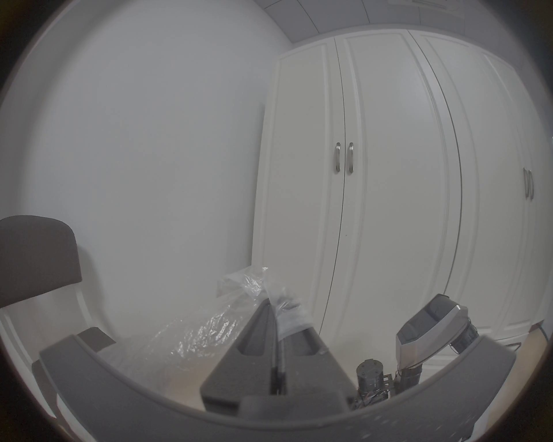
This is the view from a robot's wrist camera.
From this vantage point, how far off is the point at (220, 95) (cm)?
About 63.3 centimeters from the camera.
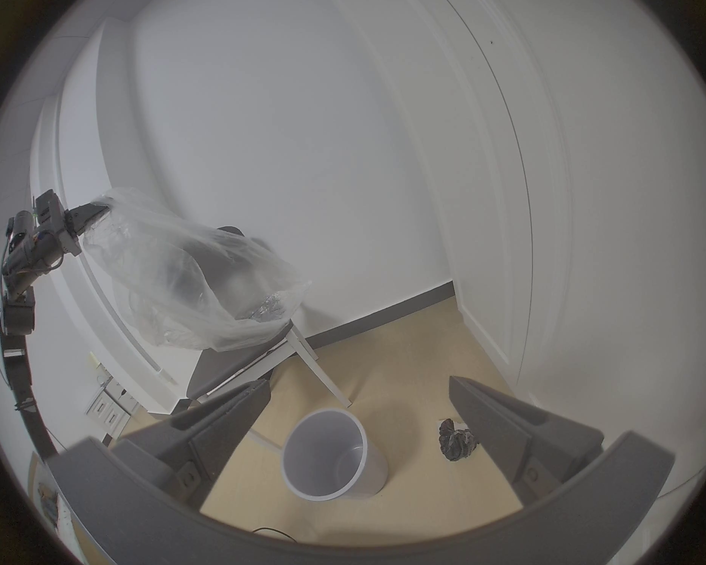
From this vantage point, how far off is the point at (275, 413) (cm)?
About 77.7 centimeters from the camera.
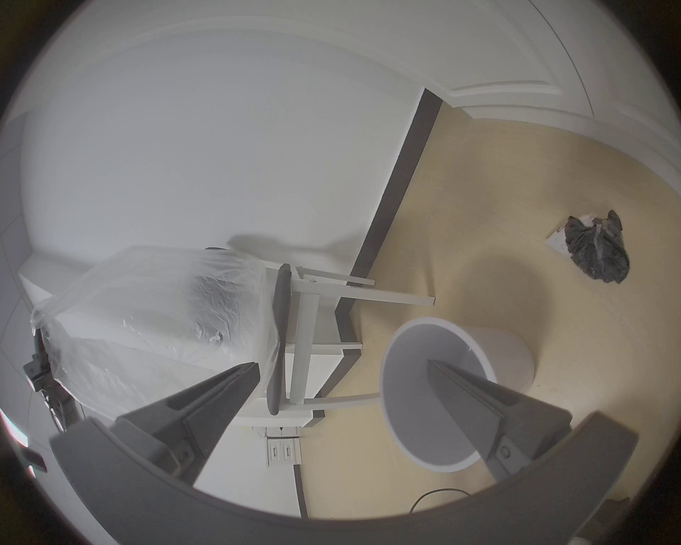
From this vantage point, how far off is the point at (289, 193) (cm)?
About 64.4 centimeters from the camera.
